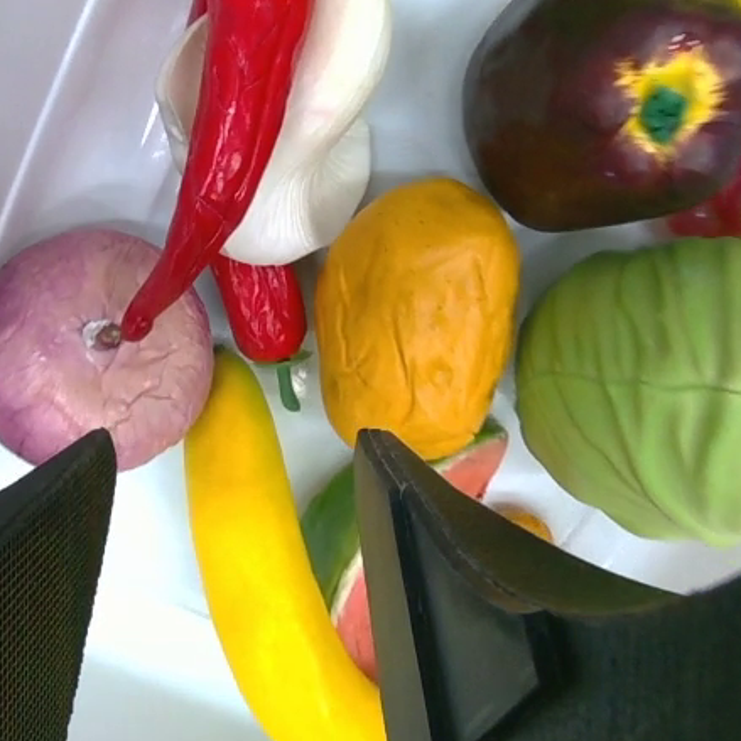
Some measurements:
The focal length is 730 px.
Name the horizontal side of the watermelon slice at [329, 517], as seen in the picture, where the gripper is. Answer: left
hey, in this photo is the green cabbage on the left or right side of the watermelon slice? Answer: right
Moving the watermelon slice toward the green cabbage: up or down, as seen in the picture? Answer: up
With the green cabbage as the destination, does the watermelon slice travel closer to the camera or farther from the camera? Answer: closer
